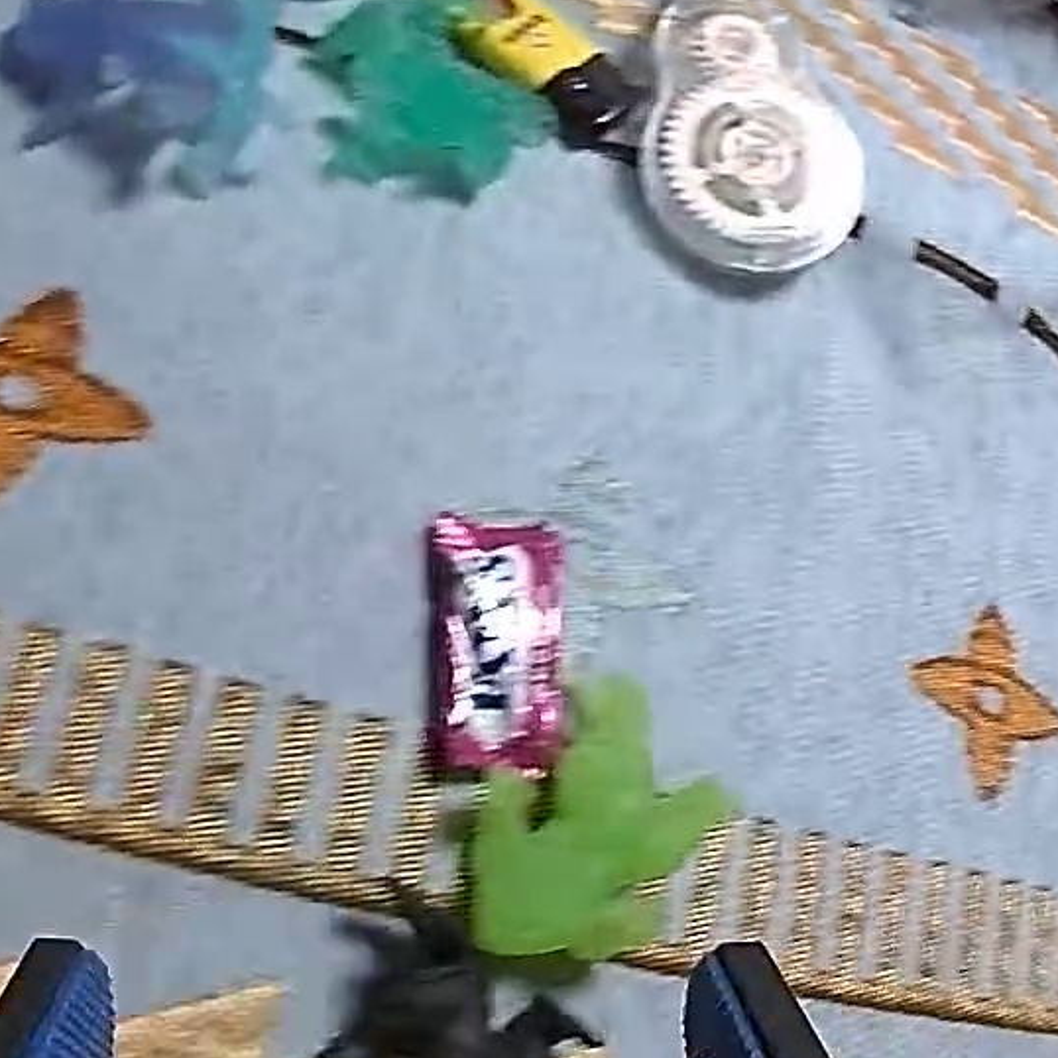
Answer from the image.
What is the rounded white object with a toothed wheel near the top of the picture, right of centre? A correction tape dispenser
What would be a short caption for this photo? Small items on patterned blue fabric
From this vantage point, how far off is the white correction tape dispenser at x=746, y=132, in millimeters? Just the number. 236
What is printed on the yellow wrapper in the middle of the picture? The wrapper in the middle is magenta, not yellow, and its lettering is too blurry to read for certain.
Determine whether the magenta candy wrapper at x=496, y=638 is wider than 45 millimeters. no
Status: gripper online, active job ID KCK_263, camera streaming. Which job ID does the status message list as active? The active job ID is KCK_263.
